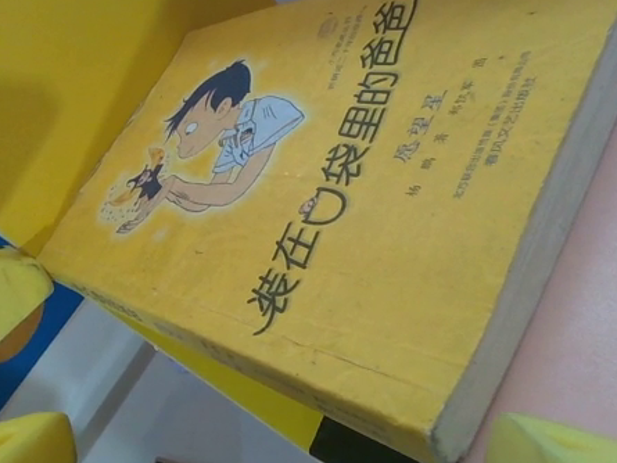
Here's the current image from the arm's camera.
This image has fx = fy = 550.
the yellow cartoon book at x=336, y=197 lateral offset from jaws	15 mm right
